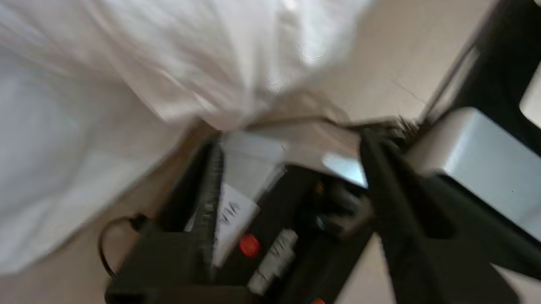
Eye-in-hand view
Camera distance of the spot at pixel <34, 96> (centimeters)? Return JSON.
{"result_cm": 25.0}
Depth estimate for the spot at pixel <36, 111>, please. Use centimeters. Return JSON.
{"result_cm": 26.0}
Is the spot at pixel <102, 151> at a shallower depth than the spot at pixel <232, 59>? Return JSON.
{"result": false}
